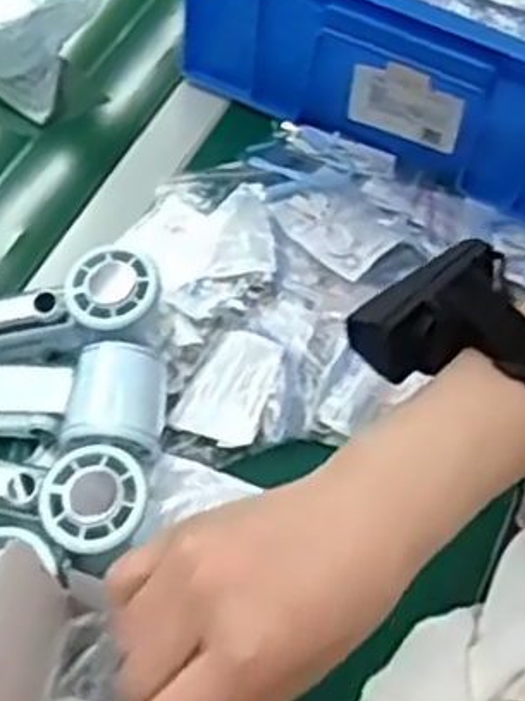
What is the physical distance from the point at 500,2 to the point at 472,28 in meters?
0.136

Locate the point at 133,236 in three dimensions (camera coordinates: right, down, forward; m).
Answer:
(-0.088, -0.078, 0.702)

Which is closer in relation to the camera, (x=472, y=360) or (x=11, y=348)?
(x=472, y=360)

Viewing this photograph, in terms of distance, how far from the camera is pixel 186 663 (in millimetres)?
343

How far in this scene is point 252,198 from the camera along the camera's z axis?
704mm

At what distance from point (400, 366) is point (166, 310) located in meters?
0.268

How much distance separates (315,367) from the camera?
2.188 ft

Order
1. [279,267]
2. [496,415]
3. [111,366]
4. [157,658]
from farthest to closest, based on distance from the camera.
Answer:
[279,267] > [111,366] > [496,415] > [157,658]

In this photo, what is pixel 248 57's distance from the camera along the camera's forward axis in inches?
28.34

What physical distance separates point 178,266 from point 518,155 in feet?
0.800

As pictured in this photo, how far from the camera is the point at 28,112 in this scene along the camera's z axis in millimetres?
739

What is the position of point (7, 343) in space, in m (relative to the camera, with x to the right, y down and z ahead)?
(-0.156, -0.005, 0.638)

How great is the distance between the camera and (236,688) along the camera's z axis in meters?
0.338

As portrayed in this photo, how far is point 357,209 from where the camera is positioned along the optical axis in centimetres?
70.2

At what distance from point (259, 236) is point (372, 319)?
0.266m

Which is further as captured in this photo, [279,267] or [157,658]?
[279,267]

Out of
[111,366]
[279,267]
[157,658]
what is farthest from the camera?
[279,267]

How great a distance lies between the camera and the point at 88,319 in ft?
2.024

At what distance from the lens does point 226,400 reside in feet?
2.141

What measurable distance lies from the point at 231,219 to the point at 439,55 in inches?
6.96

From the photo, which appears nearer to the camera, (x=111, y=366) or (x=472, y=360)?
(x=472, y=360)

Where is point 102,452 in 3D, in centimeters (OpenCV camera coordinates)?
(-8.8, 5.4, 58.0)

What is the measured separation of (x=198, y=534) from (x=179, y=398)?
0.293 metres
